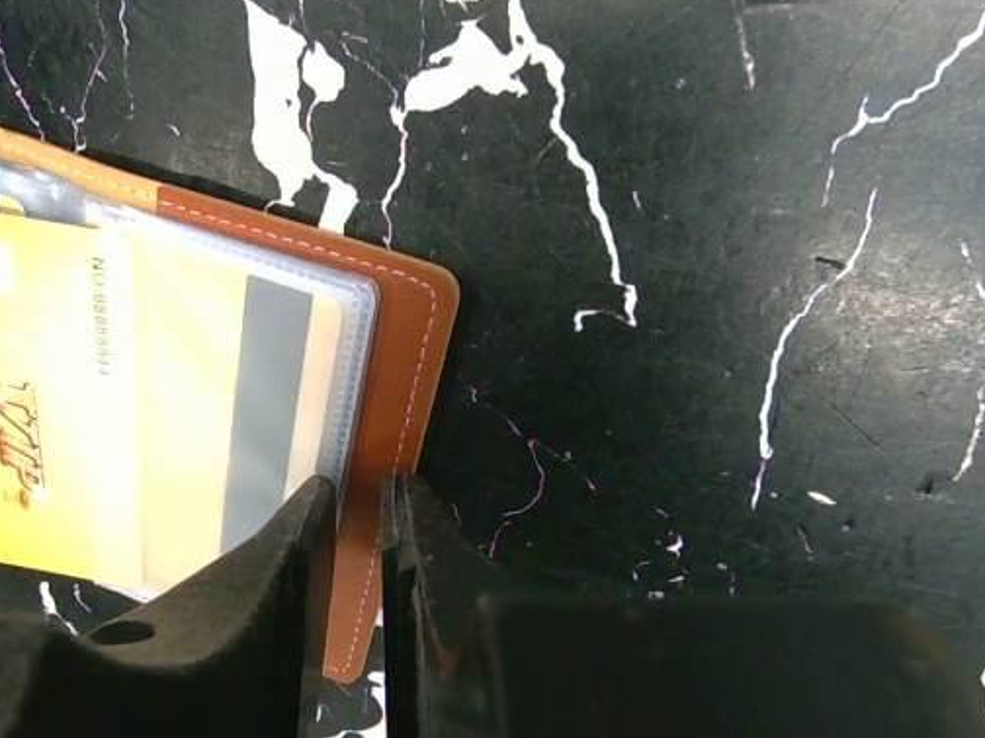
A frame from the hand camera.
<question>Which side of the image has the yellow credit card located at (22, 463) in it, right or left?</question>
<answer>Left.</answer>
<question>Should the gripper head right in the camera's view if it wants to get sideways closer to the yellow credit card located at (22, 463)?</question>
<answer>No.</answer>
